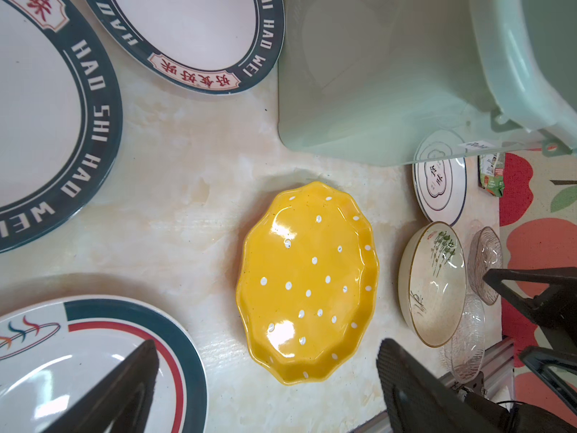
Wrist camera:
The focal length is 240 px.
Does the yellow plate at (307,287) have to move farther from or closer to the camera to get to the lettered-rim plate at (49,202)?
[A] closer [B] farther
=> [A] closer
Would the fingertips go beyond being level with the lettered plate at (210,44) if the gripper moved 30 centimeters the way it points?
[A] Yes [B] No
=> [A] Yes
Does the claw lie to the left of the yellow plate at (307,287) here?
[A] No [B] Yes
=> [B] Yes
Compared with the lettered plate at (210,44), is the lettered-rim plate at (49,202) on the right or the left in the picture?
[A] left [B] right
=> [A] left
